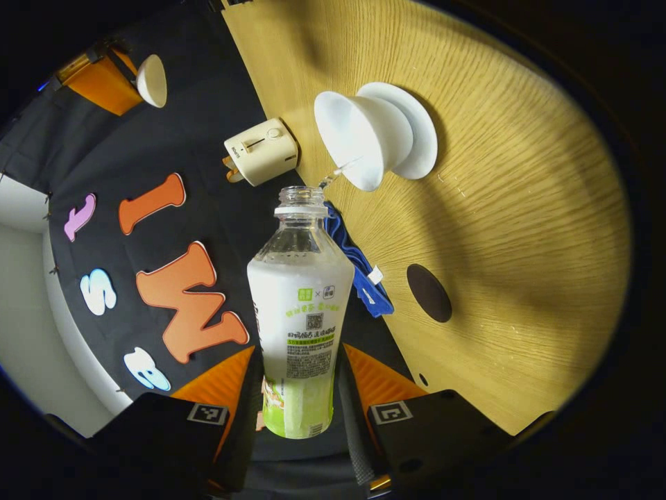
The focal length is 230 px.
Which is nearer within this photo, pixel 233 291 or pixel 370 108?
pixel 370 108

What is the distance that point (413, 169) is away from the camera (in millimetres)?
159

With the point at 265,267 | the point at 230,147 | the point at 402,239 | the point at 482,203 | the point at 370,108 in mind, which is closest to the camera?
the point at 265,267

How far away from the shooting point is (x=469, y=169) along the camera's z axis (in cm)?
12.8

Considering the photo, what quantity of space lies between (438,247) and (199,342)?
666mm

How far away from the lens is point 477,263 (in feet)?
0.563

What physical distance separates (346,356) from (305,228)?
0.089 m

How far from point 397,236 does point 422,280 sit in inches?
3.08

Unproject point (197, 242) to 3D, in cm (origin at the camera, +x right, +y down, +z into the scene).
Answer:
(-40.0, -2.9, 57.1)

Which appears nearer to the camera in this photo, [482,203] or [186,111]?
[482,203]

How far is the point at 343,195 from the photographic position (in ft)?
1.375

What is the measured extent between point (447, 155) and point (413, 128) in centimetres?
3.5

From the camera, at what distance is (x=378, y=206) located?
0.307 meters

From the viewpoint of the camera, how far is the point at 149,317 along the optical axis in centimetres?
51.4

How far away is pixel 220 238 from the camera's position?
0.588m

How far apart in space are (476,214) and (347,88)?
0.652ft

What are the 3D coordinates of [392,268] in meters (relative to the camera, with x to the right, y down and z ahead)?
(0.105, 0.036, 0.380)

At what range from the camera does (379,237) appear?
1.189 ft

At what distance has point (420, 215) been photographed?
0.729 ft

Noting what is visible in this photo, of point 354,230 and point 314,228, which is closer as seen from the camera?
point 314,228

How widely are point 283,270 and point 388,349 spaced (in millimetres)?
660

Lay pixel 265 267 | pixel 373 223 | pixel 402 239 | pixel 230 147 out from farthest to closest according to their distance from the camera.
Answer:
pixel 230 147
pixel 373 223
pixel 402 239
pixel 265 267

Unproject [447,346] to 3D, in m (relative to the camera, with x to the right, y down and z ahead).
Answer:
(0.194, 0.173, 0.297)
